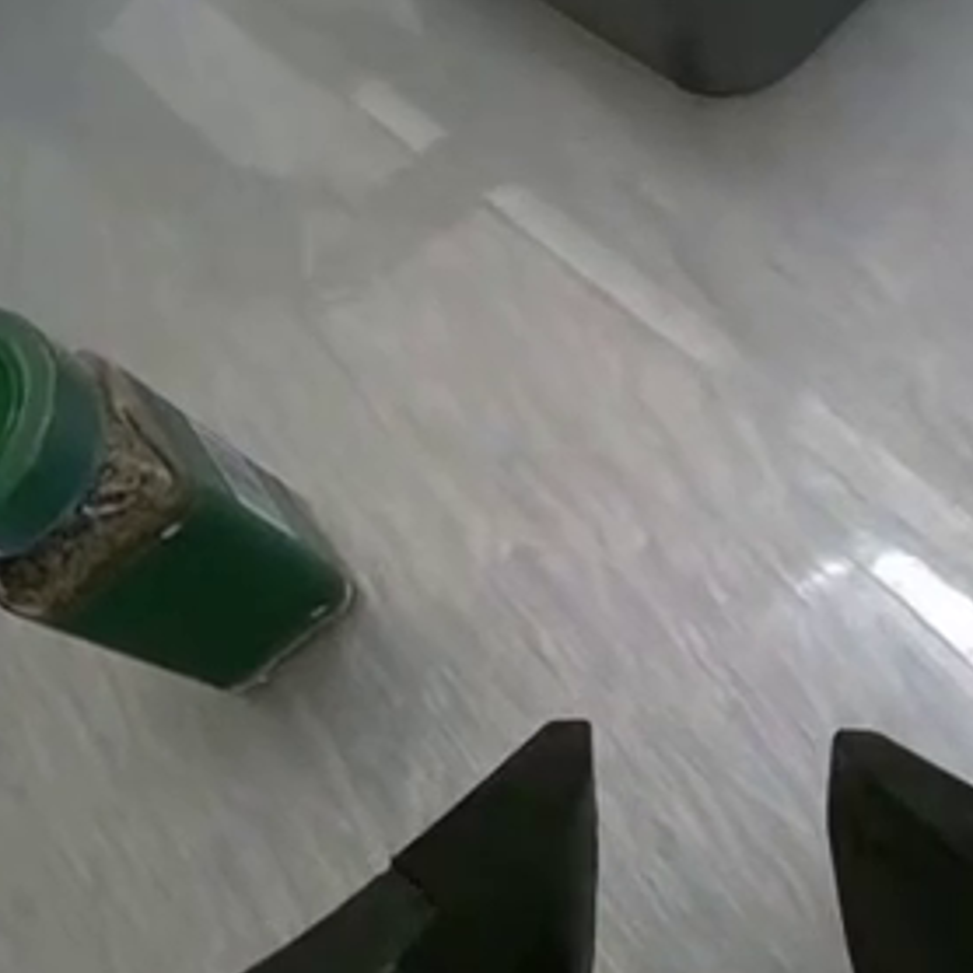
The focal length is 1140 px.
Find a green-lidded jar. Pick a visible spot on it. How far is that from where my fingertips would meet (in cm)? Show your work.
Where the fingertips would meet: pixel (715, 767), depth ≈ 10.9 cm
Green-lidded jar: pixel (36, 470), depth ≈ 19.2 cm
Forward = object depth - fingertip depth = 19.2 - 10.9 = 8.3 cm
Right of the fingertips ≈ -10.7 cm
Down from the fingertips ≈ -3.6 cm
Straight-line distance = sqrt(forward^2 + right^2 + down^2) = sqrt(8.3^2 + (-10.7)^2 + (-3.6)^2) = 14.0 cm
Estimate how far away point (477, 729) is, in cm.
26.8
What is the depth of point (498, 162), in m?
0.316
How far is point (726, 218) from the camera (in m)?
0.293
